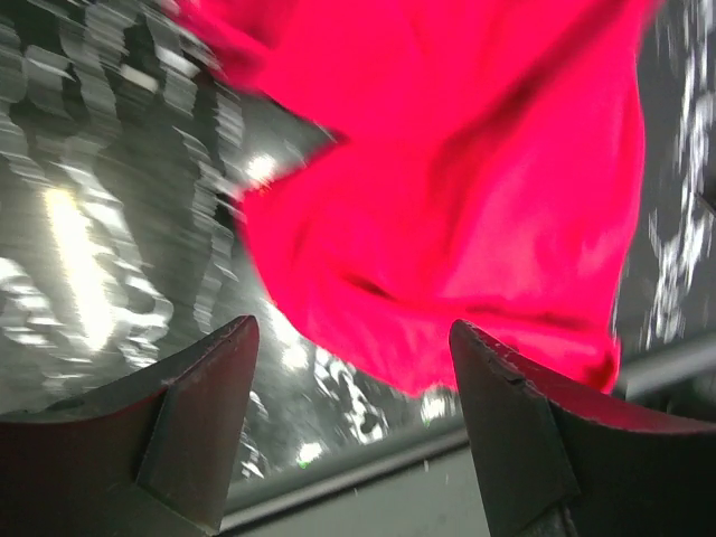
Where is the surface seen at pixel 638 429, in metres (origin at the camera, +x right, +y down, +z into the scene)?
(0.037, 0.021, 0.057)

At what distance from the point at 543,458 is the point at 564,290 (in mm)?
287

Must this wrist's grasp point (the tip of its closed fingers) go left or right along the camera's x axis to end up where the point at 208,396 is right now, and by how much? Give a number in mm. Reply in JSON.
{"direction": "left", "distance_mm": 33}

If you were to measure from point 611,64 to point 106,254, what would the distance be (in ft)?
1.002

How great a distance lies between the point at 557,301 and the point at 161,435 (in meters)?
0.323

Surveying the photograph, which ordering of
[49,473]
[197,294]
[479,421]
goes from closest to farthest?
1. [49,473]
2. [479,421]
3. [197,294]

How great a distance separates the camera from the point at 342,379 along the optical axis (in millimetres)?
308

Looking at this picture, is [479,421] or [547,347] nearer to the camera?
[479,421]

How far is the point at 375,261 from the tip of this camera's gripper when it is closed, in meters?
0.127

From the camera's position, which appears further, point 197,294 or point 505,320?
point 505,320

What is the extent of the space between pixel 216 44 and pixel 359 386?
9.10 inches

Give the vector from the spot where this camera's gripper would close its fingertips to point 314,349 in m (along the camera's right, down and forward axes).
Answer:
(-0.028, 0.032, 0.145)

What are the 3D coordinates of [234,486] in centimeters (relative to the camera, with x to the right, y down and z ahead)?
(-8.6, 14.7, 29.8)

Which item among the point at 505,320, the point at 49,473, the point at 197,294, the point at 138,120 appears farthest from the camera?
the point at 505,320

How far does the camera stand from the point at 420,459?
355 mm

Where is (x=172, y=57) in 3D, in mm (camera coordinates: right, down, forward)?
(-96, -111, 222)

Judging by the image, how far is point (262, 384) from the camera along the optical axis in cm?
28.7

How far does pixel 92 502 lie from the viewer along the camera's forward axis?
0.061 m

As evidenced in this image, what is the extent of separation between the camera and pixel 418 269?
0.911ft

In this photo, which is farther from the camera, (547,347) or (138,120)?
(547,347)

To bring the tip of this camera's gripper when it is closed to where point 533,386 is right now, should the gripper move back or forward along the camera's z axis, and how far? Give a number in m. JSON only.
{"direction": "back", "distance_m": 0.062}

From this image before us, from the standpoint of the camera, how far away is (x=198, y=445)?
9.5 cm

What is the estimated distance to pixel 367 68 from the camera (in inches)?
8.97

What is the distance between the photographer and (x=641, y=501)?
0.182ft

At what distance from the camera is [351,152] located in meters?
0.255

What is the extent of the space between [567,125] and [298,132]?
16.5 cm

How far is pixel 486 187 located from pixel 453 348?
141 mm
